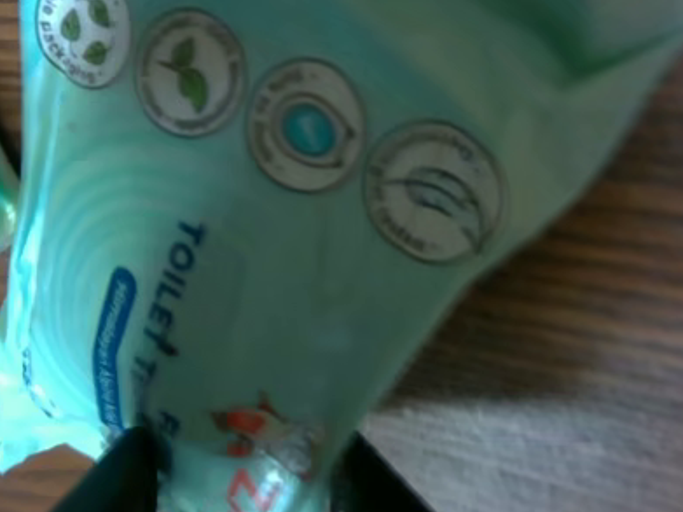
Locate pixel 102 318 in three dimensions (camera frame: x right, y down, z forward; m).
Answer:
(-0.033, 0.009, 0.075)

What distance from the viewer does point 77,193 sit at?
7.1 cm

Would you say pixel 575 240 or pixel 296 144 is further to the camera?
pixel 575 240

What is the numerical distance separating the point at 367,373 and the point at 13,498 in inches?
6.01

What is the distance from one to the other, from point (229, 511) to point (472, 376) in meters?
0.045

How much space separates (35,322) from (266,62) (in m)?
0.054

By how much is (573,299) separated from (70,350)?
7.4 cm

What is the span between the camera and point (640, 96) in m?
0.072

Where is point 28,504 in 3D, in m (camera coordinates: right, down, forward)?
(-0.097, 0.077, 0.163)

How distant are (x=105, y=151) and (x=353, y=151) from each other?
3.1 centimetres

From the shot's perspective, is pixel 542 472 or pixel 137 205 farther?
pixel 542 472

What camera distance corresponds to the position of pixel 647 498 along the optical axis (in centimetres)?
10.0

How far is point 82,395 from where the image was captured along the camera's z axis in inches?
3.23

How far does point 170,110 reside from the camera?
64 mm

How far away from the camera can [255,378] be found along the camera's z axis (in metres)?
0.073

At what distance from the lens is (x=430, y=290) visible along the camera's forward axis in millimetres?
69

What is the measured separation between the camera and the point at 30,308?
8.2 centimetres

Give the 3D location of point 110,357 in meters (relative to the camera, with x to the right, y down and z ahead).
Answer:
(-0.032, 0.014, 0.076)

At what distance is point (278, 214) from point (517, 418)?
59 mm

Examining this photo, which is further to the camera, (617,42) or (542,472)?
(542,472)

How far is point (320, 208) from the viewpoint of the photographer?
0.065 m
